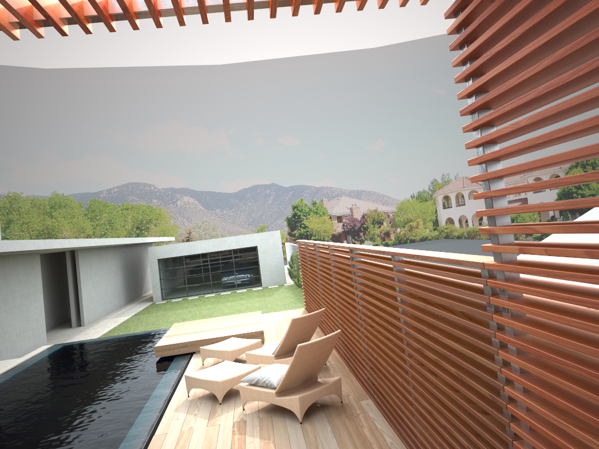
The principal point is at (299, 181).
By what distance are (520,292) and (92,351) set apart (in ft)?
35.9

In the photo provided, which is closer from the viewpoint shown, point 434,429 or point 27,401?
point 434,429

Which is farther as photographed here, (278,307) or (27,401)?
(278,307)

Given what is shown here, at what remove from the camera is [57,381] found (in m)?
8.77

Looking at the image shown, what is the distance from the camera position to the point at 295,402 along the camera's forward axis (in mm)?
5450

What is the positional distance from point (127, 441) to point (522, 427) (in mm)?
4604

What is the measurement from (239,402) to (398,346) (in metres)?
2.74

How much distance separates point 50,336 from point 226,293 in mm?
9105

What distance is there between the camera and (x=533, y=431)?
2359 millimetres

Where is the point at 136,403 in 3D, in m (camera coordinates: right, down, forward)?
(-2.19, 2.98, 6.93)

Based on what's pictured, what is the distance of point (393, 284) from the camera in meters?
4.29

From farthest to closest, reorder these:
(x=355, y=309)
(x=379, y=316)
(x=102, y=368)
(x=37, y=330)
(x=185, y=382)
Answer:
1. (x=37, y=330)
2. (x=102, y=368)
3. (x=185, y=382)
4. (x=355, y=309)
5. (x=379, y=316)

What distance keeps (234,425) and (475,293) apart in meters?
3.92

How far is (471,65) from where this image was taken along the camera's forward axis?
7.97ft

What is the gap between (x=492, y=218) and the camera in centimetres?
248

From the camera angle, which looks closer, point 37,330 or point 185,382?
point 185,382

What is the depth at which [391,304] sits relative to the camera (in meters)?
4.73

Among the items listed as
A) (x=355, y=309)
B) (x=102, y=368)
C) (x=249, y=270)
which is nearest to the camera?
(x=355, y=309)

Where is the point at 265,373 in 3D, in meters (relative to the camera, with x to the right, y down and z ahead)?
(-0.39, 2.22, 5.96)

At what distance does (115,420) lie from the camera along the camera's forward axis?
635 centimetres

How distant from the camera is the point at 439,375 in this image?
3.42 m

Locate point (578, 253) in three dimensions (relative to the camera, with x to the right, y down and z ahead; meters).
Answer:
(0.97, 0.25, 1.80)

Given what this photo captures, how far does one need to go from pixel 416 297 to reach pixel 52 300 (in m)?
20.6
